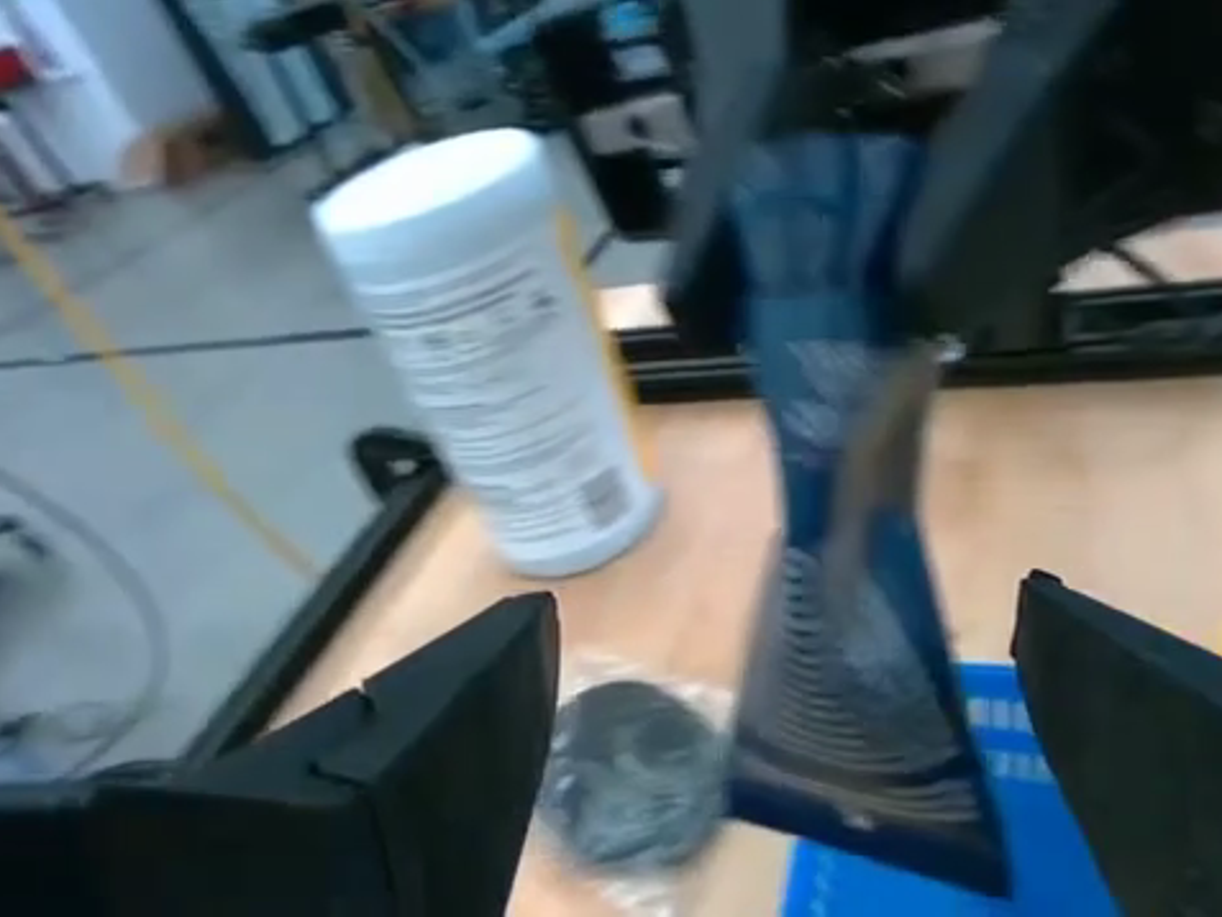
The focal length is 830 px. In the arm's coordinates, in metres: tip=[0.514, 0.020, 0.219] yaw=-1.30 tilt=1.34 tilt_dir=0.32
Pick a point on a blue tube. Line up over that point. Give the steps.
Blue tube: pixel (841, 557)
Where the gripper would land: (782, 608)
Gap right in the picture ≈ 0.008 m
Gap up in the picture ≈ -0.003 m
Picture right, in the arm's axes = (cos(yaw), sin(yaw)) = (cos(-1.30), sin(-1.30)) = (0.267, -0.964)
Picture up, in the arm's axes = (-sin(yaw), cos(yaw)) = (0.964, 0.267)
Move = gap right × picture right + gap up × picture up = 0.008 × (0.267, -0.964) + (-0.003) × (0.964, 0.267) = (-0.001, -0.009) m
New position = tip + move = (0.514, 0.020) + (-0.001, -0.009) = (0.513, 0.011) m
Length of the move = √((-0.001)² + (-0.009)²) = 0.009 m
Already lined up (within 0.02 m)? 0.009 < 0.02, so yes
